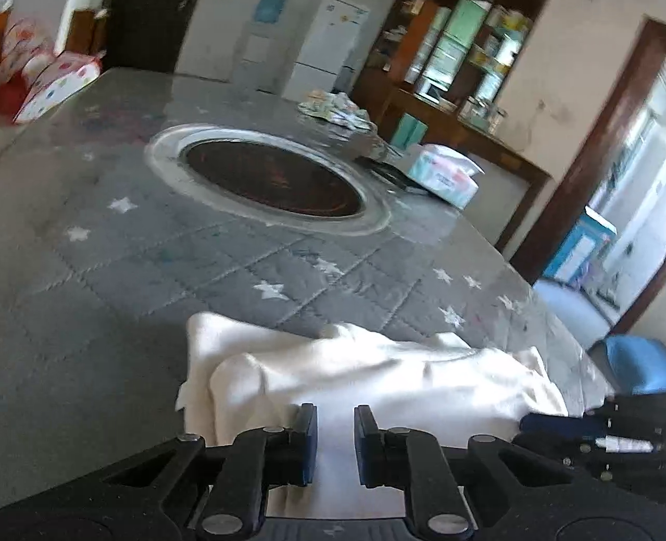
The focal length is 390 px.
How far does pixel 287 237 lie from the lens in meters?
0.338

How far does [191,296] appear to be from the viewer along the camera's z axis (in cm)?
23.1

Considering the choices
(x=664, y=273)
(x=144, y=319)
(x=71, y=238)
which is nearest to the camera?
(x=144, y=319)

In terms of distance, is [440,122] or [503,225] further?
[503,225]

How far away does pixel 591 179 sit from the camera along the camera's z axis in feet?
6.135

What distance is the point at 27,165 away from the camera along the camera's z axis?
285mm

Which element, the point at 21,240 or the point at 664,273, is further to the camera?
the point at 664,273

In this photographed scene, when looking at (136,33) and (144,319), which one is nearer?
(144,319)

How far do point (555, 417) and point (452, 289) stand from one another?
18.9 cm

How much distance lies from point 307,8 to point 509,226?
317.3 centimetres

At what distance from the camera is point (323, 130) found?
2.497 ft

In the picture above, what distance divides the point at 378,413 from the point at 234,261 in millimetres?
157

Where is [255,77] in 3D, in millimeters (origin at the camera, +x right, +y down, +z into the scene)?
(-840, -2140, 3823)

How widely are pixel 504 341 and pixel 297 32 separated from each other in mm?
4264

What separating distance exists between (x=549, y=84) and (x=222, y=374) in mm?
2637

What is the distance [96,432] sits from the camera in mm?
134

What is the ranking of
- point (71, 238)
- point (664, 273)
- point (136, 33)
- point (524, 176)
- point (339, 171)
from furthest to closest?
1. point (136, 33)
2. point (524, 176)
3. point (664, 273)
4. point (339, 171)
5. point (71, 238)

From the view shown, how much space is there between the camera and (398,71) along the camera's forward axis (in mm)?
3771

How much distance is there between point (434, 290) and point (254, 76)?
417.9cm

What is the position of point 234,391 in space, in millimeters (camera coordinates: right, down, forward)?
(-44, 52, 160)

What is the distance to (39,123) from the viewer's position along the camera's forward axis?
0.373 meters

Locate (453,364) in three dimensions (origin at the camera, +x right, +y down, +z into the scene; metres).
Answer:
(0.079, 0.060, 0.237)

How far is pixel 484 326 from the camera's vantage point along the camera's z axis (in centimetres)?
34.6
